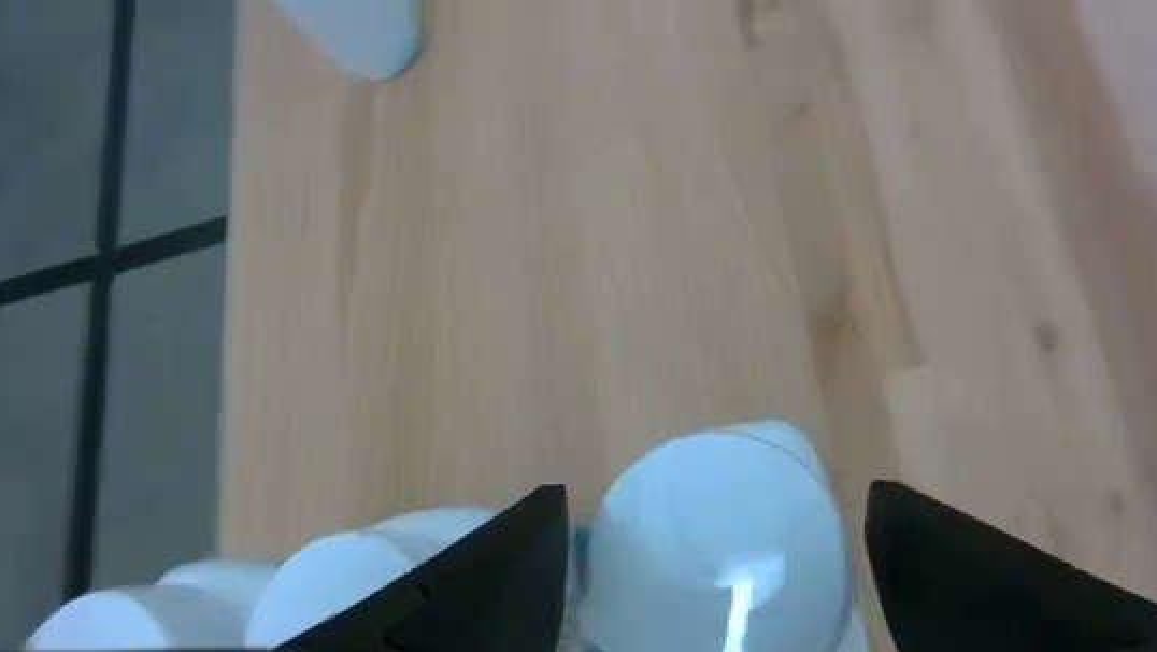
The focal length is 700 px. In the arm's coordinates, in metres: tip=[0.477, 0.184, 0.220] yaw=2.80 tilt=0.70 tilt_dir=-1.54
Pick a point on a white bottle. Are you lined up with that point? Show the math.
White bottle: pixel (723, 564)
Going straight down, the gripper lands at: (716, 516)
Error right in the image: about 0.003 m
Error up in the image: about -0.008 m
Image right, in the arm's axes = (cos(yaw), sin(yaw)) = (cos(2.80), sin(2.80)) = (-0.942, 0.335)
Image up, in the arm's axes = (-sin(yaw), cos(yaw)) = (-0.335, -0.942)
Move = error right * image right + error up * image up = 0.003 * (-0.942, 0.335) + (-0.008) * (-0.335, -0.942) = (0.000, 0.009) m
Goal = tip + move = (0.477, 0.184) + (0.000, 0.009) = (0.477, 0.193) m
Length of the move = sqrt(0.000^2 + 0.009^2) = 0.009 m
Lined up (within 0.02 m)? 0.009 < 0.02, so yes
